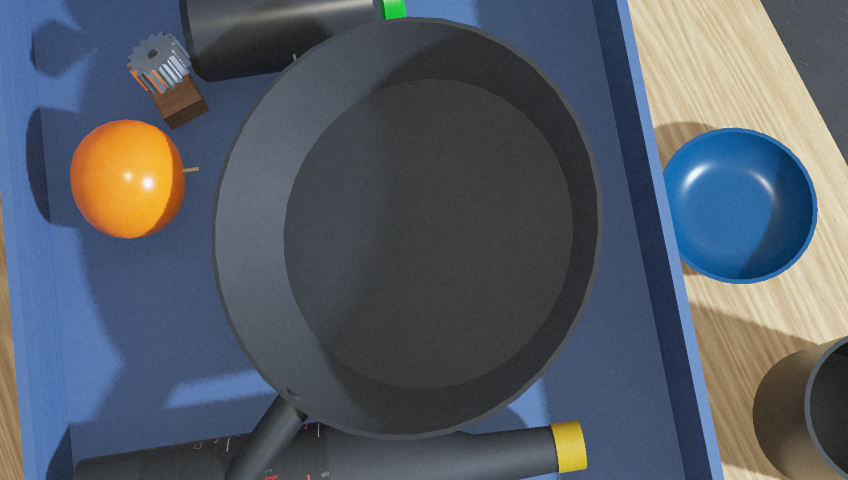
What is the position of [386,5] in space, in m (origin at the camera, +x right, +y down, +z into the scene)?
(-0.024, -0.149, 0.728)

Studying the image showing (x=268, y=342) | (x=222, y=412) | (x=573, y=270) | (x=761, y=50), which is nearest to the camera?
(x=573, y=270)

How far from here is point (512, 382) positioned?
0.626 meters

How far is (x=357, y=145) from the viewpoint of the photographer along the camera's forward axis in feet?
2.312

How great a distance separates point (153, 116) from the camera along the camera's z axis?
0.781 metres

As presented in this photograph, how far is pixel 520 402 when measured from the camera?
29.20 inches

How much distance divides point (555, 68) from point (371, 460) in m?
0.300

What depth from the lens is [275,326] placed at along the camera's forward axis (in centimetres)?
69.3

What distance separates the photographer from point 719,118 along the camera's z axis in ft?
2.564

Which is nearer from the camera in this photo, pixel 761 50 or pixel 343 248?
pixel 343 248

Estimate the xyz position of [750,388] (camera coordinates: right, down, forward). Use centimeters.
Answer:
(21.3, 9.7, 74.5)

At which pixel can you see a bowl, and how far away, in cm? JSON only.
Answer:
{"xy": [740, 205], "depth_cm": 76.5}

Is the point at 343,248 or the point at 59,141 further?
the point at 59,141

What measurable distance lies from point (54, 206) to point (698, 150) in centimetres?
43.2

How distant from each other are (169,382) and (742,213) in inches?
15.53

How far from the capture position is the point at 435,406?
65.1cm

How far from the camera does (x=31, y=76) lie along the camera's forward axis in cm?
77.4

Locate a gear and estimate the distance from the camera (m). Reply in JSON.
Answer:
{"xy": [159, 62], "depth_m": 0.711}

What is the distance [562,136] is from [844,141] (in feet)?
3.155
